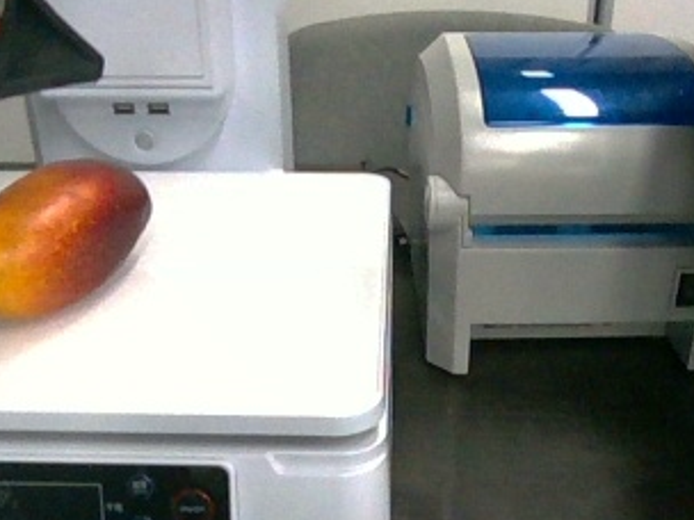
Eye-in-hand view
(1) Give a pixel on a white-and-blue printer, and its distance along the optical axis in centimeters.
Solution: x=574, y=195, 49.2 centimetres
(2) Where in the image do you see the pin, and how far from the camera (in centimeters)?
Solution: No pin in this image
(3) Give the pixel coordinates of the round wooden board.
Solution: Round wooden board not found
